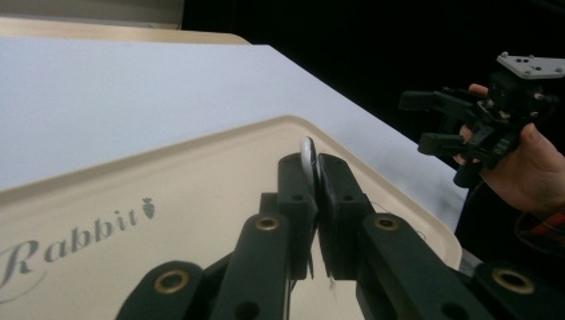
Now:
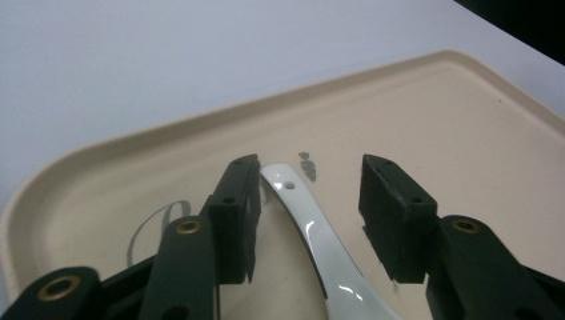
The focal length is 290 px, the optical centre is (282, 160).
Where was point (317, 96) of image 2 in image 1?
[168, 155]
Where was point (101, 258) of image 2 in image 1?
out of view
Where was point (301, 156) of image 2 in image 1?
[144, 201]
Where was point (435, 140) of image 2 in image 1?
[262, 183]
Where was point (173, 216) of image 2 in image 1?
[20, 253]
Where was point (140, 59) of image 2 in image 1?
[9, 131]
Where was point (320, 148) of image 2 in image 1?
[162, 194]
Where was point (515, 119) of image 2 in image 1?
hidden
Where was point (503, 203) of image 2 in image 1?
hidden
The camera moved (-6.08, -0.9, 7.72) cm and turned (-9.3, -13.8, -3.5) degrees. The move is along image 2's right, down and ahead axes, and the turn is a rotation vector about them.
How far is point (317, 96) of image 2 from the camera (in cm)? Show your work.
Same point in image 1: (168, 155)
Lens distortion: small
Corrected for the turn = (168, 155) rotated by (9.3, 13.8, 3.5) degrees = (244, 104)
Disparity in x = 244 − 317 = -73 px
Pixels from centre = 244 − 282 = -38 px
Depth = (focal length × move right − pixels from centre × move ahead) ÷ disparity = (290 × (-6.08) − (-38) × 7.72) ÷ (-73) = (-1763.2 − (-293.36)) ÷ (-73) = -1469.84 ÷ (-73) = 20.1 cm
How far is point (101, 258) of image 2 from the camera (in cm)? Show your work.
Same point in image 1: out of view, so can't triangulate
Estimated depth ≈ 10.7 cm
